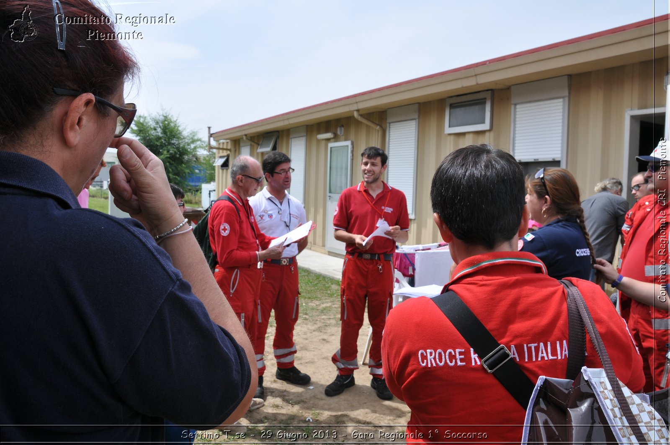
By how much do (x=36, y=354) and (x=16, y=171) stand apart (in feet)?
1.06

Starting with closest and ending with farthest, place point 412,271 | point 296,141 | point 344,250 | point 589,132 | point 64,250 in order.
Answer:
1. point 64,250
2. point 412,271
3. point 589,132
4. point 344,250
5. point 296,141

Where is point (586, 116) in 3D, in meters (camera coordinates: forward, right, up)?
(6.14, 3.48, 1.48)

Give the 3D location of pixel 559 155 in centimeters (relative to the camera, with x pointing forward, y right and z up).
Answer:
(645, 327, 98)

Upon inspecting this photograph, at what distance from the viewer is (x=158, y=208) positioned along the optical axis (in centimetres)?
103

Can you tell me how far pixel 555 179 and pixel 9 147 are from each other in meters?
2.98

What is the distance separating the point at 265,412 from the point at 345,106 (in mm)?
7387

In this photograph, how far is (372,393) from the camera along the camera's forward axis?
14.8ft

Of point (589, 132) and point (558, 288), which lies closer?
point (558, 288)

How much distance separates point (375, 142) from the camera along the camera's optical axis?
32.9 ft

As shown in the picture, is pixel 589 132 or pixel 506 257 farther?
pixel 589 132

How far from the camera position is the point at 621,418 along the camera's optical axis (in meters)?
1.04

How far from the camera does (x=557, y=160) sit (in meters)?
6.61

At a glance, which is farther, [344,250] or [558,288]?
[344,250]

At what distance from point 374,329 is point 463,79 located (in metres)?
4.54

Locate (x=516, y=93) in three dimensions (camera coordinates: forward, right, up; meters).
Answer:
(6.96, 2.85, 2.02)

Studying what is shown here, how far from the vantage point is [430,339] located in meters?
1.23

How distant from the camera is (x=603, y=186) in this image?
18.5 ft

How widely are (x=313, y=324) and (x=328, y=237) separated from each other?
5.32 metres

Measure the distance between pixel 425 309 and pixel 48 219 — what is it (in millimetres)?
947

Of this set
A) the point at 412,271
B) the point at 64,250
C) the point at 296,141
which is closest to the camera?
the point at 64,250

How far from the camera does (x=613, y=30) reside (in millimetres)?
5480

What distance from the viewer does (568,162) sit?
639 centimetres
